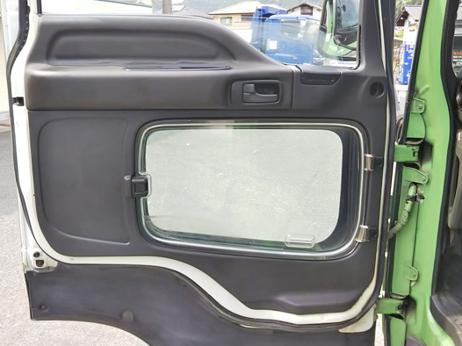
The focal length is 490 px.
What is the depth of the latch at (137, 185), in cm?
128.7
